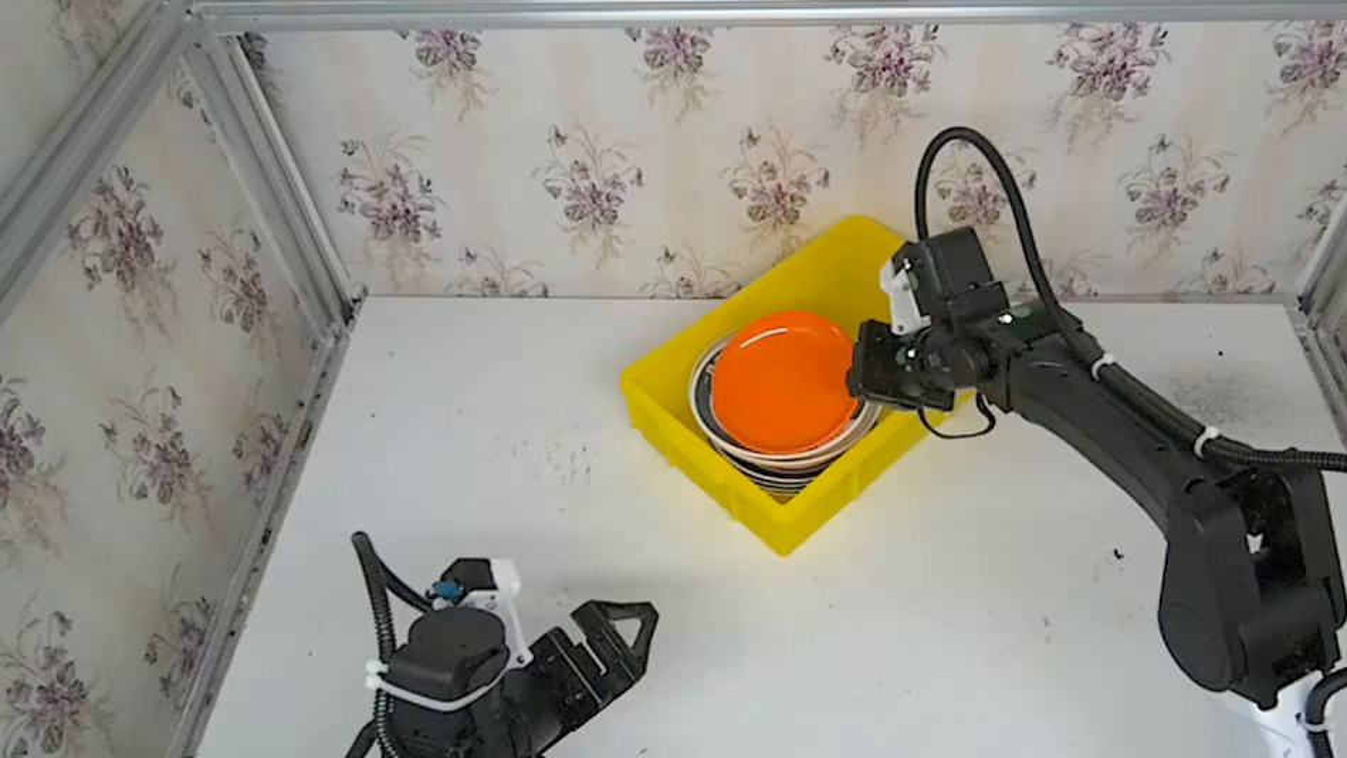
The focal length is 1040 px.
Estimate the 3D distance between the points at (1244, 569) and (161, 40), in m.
0.94
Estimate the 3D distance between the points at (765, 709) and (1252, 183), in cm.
80.2
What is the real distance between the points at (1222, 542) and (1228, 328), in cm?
73.7
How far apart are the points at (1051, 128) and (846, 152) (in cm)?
22.6
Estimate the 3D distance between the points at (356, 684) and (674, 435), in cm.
44.7
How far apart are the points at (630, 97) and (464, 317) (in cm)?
35.0
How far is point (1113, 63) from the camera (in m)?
1.09
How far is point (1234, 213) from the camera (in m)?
1.22
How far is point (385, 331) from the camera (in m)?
1.23
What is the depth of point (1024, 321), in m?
0.76
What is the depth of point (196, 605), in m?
0.99
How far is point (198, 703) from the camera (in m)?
0.96
